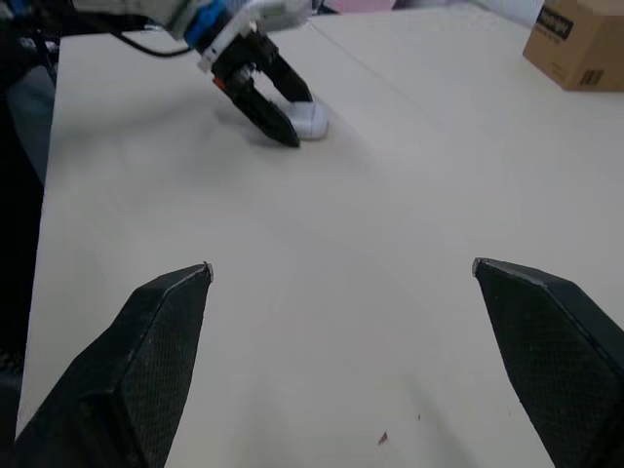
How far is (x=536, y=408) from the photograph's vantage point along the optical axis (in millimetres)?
76

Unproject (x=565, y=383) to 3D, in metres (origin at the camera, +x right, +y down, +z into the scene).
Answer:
(0.045, 0.026, 0.067)

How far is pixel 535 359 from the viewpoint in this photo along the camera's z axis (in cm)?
7.6

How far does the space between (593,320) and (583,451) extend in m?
0.022

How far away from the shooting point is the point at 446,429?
0.186m

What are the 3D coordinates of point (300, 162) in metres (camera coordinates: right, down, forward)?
(-0.012, -0.068, 0.350)

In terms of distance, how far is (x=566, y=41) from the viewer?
1.642ft

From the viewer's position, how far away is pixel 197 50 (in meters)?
0.326

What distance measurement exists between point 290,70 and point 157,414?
14.57 inches

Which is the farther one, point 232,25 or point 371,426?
point 232,25

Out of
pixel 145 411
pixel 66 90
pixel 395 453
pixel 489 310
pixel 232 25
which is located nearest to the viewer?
pixel 145 411

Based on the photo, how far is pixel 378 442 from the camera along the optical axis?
0.593 feet

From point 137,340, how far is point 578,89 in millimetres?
629

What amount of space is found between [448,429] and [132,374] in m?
0.174

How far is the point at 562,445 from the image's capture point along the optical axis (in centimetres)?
6.9

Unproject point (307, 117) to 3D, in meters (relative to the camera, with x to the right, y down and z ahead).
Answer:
(-0.006, -0.117, 0.372)

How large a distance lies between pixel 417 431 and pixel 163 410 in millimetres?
154

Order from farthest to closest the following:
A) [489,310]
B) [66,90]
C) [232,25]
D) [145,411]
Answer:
1. [66,90]
2. [232,25]
3. [489,310]
4. [145,411]

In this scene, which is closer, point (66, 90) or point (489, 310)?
point (489, 310)

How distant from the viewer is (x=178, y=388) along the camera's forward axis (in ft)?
0.256

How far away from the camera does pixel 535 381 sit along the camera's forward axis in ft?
0.250

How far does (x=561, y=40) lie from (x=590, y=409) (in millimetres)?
613

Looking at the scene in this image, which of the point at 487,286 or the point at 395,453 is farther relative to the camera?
the point at 395,453
